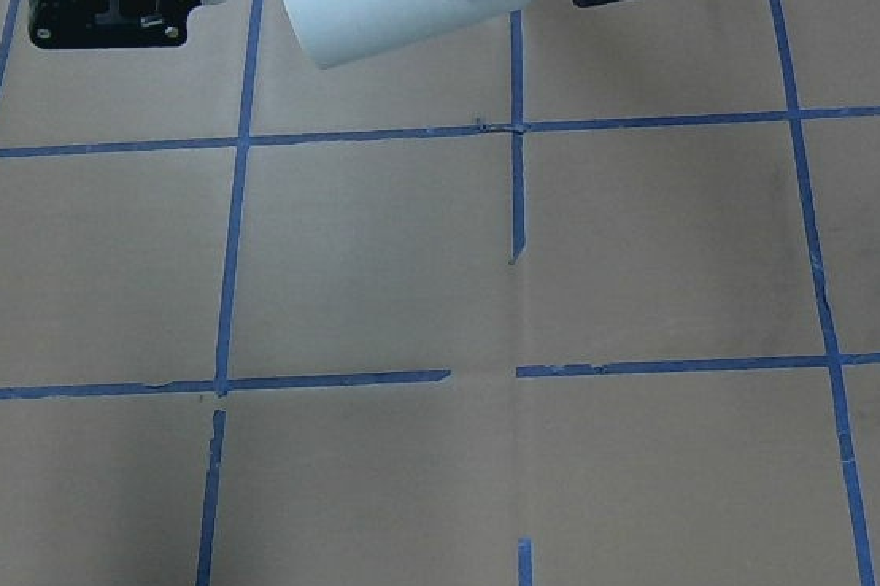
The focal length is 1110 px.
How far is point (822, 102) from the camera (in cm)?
97.6
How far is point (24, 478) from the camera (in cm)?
86.8
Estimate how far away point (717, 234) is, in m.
0.925
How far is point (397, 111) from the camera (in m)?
0.994
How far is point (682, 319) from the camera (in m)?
0.897
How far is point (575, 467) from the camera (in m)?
0.845
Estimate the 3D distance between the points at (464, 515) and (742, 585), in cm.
21.0
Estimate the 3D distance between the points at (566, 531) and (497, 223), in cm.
27.7
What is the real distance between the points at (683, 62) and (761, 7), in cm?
10.3
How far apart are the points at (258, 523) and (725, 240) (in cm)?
44.1
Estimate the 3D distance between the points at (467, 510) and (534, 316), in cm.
17.3
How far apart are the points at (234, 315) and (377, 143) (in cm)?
20.3
